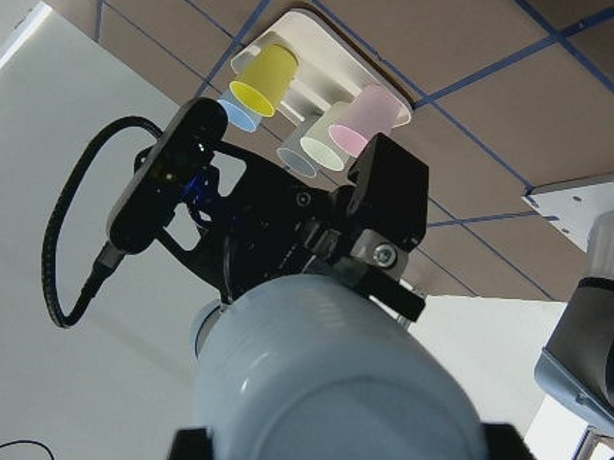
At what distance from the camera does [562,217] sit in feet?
2.929

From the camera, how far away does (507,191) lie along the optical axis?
3.103 ft

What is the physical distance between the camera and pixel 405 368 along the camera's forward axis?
0.141 meters

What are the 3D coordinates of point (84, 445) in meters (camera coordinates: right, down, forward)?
(-0.809, 0.784, 2.411)

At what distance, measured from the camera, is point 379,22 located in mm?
765

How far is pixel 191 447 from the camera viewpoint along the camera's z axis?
143 mm

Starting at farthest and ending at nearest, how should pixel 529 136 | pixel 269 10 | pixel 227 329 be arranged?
1. pixel 269 10
2. pixel 529 136
3. pixel 227 329

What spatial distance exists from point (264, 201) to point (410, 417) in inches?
7.27

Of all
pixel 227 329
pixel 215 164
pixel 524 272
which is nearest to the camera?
pixel 227 329

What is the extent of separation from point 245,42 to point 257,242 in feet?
2.490

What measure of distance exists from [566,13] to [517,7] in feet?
0.155

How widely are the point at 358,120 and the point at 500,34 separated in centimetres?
23.7

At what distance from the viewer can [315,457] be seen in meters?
0.136

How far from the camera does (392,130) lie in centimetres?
97.9

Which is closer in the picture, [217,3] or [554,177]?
[554,177]

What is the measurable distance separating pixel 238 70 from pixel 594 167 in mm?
572

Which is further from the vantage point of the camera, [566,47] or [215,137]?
[566,47]

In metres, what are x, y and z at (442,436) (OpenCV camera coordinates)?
(0.028, 0.043, 0.140)

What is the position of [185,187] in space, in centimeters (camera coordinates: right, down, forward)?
(-6.0, -2.1, 32.6)

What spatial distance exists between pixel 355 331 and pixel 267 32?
2.759ft

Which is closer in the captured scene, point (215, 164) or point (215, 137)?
point (215, 137)

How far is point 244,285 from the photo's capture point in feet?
1.002

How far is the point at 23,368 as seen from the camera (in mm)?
2361
